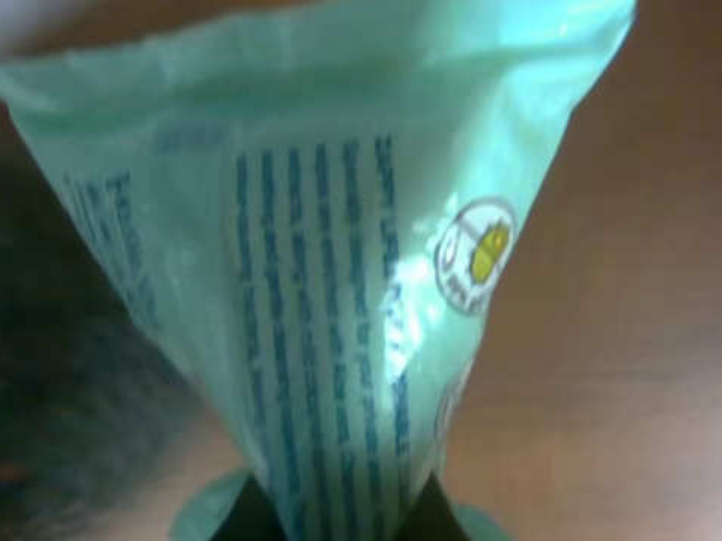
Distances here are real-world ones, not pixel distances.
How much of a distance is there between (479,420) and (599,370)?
2.95 inches

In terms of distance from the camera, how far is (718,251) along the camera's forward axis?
263mm

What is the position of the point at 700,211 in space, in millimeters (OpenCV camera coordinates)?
(182, -32, 265)

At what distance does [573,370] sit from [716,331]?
74 mm

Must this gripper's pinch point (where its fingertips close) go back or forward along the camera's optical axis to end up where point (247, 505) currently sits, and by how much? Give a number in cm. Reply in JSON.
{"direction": "back", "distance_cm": 3.2}

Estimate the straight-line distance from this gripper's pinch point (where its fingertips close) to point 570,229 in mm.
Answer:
234

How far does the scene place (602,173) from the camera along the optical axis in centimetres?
27.9

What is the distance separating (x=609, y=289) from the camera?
27.9 cm

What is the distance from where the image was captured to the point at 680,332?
0.268 m

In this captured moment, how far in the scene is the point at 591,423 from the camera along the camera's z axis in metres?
0.282

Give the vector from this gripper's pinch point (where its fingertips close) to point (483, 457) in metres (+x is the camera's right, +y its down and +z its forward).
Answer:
(0.078, 0.080, 0.205)

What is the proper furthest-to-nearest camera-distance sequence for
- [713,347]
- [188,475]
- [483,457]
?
[188,475], [483,457], [713,347]

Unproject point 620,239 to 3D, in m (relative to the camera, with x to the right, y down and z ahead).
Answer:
(0.145, -0.017, 0.277)

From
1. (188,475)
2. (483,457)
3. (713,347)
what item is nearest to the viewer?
(713,347)

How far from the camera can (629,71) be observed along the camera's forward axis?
275 mm

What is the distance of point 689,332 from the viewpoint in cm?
26.7

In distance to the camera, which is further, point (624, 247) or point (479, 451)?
point (479, 451)

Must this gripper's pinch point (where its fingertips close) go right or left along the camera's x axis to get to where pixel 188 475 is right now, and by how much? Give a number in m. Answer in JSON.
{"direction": "left", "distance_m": 0.127}

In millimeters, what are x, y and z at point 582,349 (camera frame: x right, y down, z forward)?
(127, 45, 283)

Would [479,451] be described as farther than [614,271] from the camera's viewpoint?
Yes

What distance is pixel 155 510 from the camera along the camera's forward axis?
0.373 meters

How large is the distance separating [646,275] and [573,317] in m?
0.044

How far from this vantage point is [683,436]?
0.881 feet

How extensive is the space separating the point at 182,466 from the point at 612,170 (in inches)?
13.98

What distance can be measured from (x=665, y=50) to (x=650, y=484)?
24.0 centimetres

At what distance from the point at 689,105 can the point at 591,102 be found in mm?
48
